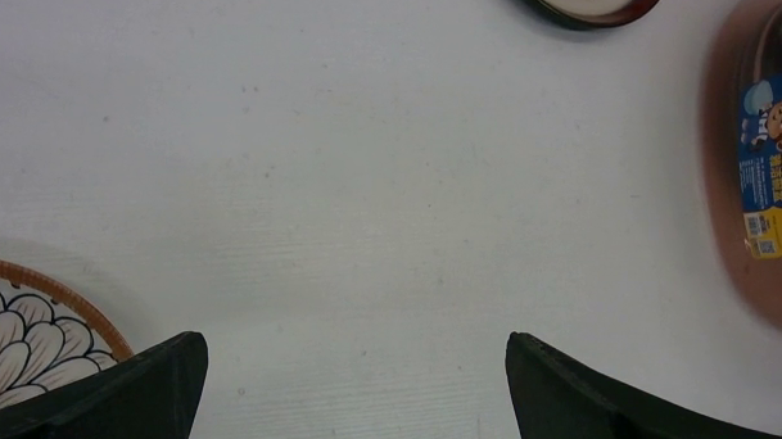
Is more or less of the blue-yellow sticker at (x=760, y=111) found on the photo's left half than on its right half?

Less

If the left and right halves of the photo were swapped, would the blue-yellow sticker at (x=760, y=111) end up in the left half?

Yes

